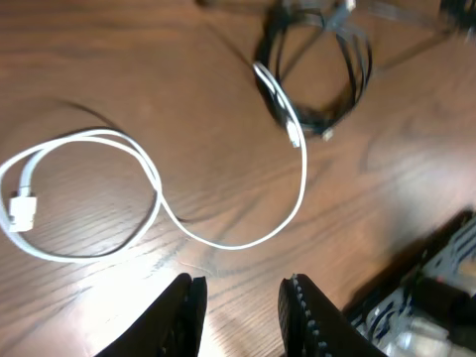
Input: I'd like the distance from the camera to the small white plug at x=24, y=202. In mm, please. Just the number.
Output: 251
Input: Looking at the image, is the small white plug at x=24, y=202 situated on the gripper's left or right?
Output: left
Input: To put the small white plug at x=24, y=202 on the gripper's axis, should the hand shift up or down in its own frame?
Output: down
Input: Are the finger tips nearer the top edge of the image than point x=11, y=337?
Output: yes
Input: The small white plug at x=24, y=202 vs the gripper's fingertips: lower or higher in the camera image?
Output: higher
